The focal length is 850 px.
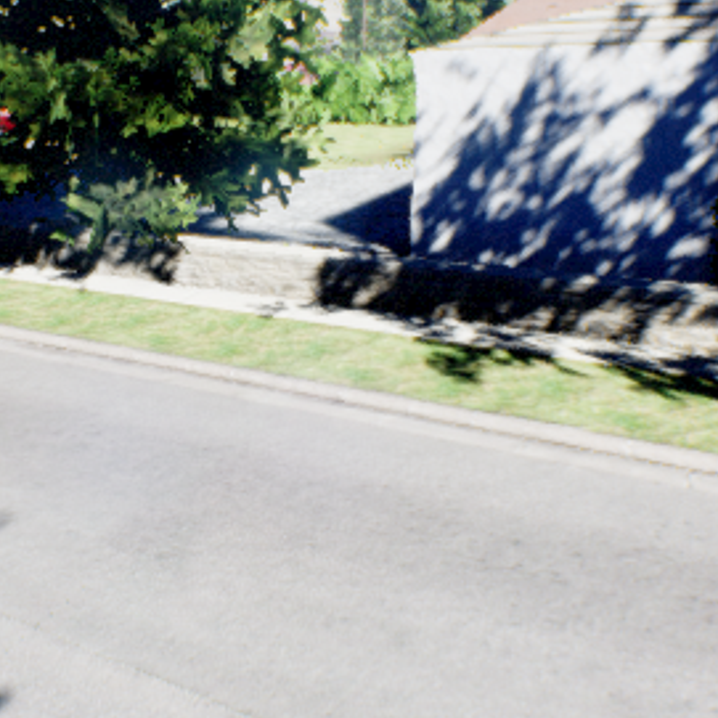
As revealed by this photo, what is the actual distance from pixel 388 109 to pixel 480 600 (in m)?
37.3

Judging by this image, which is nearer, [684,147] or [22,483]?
[22,483]

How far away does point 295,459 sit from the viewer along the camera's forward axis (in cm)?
780

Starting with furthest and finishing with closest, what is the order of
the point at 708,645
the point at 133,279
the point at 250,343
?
the point at 133,279
the point at 250,343
the point at 708,645

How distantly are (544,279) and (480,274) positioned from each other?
76 centimetres

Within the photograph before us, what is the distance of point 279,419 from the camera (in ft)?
28.2

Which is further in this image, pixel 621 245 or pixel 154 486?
pixel 621 245

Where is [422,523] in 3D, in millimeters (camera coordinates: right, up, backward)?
(438, -1260, -6891)

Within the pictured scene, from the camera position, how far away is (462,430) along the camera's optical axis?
8585 millimetres

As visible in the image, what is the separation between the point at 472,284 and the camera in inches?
445

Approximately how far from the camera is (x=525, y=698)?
5.17 m

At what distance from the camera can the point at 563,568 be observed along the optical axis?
6.44 metres

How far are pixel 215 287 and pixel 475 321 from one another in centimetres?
391

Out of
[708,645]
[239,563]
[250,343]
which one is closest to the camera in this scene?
[708,645]

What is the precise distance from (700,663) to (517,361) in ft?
16.0

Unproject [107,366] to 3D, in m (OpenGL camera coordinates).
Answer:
(-3.03, -0.10, -9.83)

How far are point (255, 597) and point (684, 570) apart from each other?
118 inches

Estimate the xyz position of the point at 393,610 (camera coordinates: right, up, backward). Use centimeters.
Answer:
(18, -164, -582)

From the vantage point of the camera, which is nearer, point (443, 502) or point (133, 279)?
point (443, 502)

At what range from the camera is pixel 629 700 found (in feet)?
17.2

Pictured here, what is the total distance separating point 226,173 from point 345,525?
26.4ft

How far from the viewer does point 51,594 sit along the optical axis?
566cm

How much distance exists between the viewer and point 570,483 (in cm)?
767
